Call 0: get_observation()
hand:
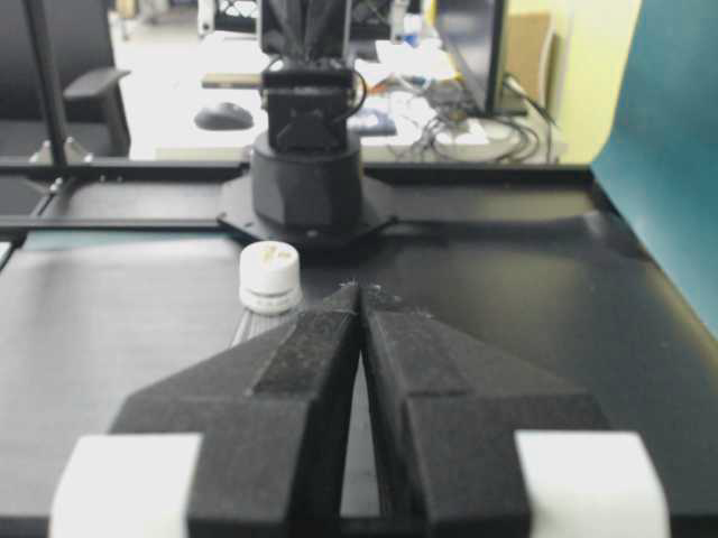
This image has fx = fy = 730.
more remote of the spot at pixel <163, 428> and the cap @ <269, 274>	The cap @ <269, 274>
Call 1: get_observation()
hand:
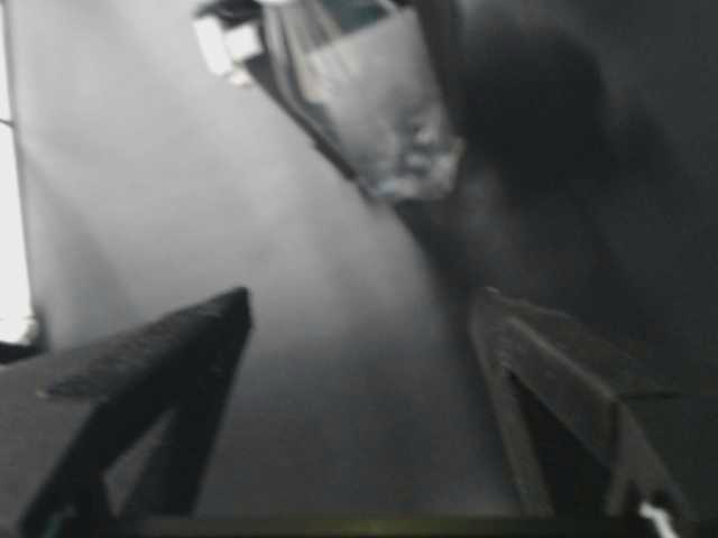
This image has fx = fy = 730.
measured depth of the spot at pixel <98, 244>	529 mm
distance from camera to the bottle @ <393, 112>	349 mm
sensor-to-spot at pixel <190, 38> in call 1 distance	555 mm
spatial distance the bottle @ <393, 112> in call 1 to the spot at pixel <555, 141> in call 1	121 mm
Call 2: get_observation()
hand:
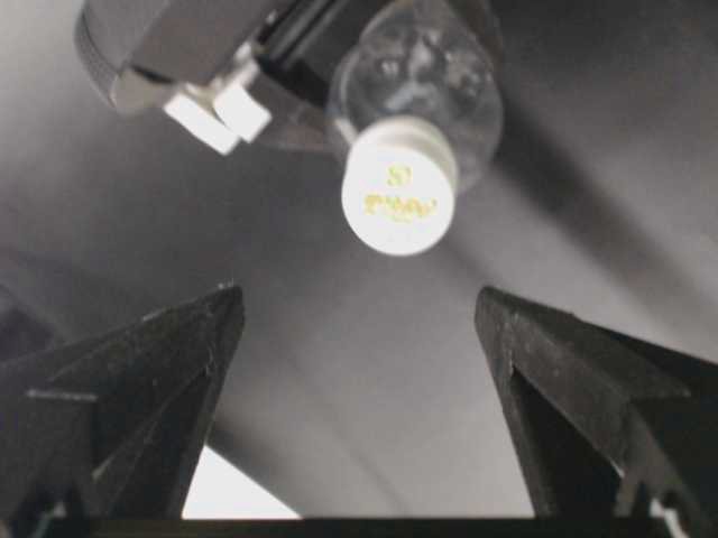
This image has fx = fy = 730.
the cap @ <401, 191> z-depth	200 mm
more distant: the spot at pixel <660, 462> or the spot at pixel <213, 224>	The spot at pixel <213, 224>
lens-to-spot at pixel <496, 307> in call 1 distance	133 mm
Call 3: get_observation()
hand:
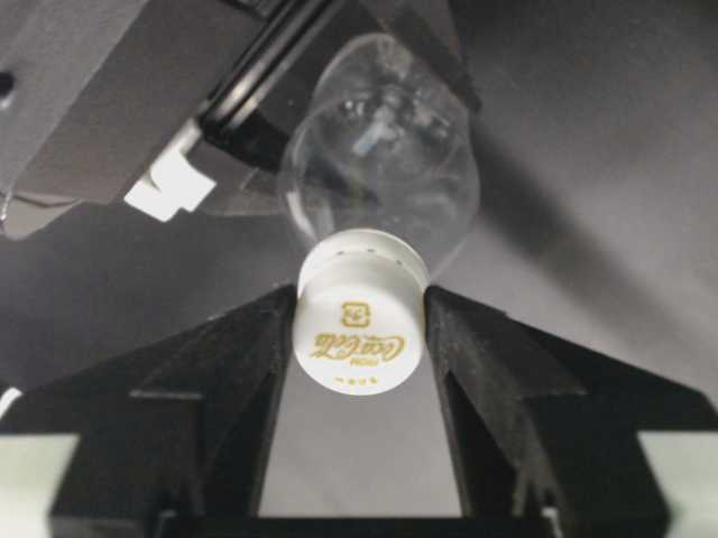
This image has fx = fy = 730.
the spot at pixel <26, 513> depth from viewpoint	78 mm
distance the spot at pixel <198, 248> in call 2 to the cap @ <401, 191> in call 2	277 mm
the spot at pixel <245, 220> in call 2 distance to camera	439 mm
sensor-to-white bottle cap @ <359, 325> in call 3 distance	163 mm
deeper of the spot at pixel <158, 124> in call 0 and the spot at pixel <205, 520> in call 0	The spot at pixel <158, 124> in call 0
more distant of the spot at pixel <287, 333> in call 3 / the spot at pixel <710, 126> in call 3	The spot at pixel <710, 126> in call 3
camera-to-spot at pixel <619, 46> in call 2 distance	363 mm
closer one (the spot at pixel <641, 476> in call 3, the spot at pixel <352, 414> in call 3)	The spot at pixel <641, 476> in call 3
